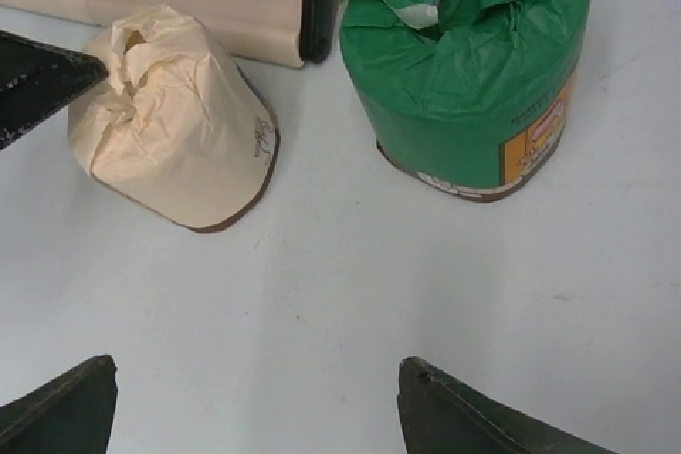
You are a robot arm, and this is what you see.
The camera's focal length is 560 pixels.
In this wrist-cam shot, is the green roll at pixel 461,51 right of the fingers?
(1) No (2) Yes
(2) Yes
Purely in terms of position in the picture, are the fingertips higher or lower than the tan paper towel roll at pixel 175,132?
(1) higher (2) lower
(2) lower
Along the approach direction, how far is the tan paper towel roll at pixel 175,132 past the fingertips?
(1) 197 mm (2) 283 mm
(1) 197 mm
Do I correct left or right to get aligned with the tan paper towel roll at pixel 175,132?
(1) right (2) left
(2) left
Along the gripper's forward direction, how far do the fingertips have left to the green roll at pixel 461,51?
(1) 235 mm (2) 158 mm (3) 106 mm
(2) 158 mm
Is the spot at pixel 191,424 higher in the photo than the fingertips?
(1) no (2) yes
(1) no
